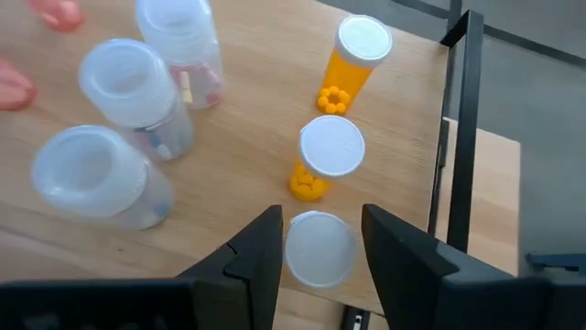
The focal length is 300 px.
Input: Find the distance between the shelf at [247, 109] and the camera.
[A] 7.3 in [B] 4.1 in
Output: A
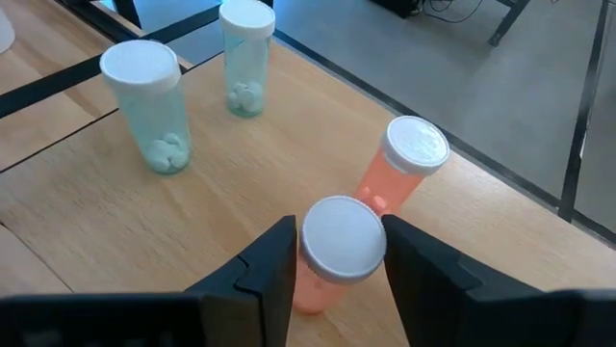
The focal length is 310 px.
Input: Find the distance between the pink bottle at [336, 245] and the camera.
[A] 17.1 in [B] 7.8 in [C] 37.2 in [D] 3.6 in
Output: D
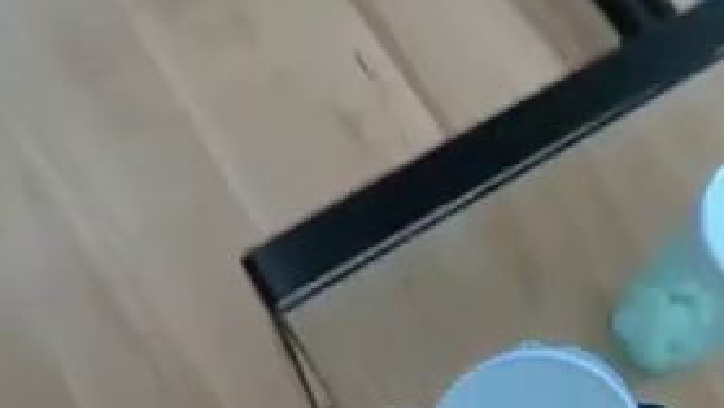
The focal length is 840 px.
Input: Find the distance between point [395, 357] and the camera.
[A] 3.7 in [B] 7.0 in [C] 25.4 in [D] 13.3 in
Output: B
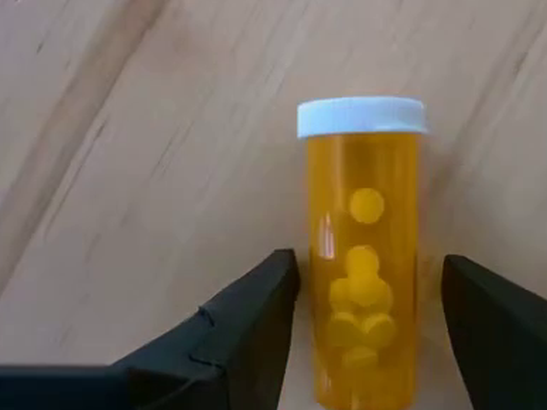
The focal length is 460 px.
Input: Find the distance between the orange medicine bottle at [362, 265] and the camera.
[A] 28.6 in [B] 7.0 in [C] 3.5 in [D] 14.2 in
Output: C
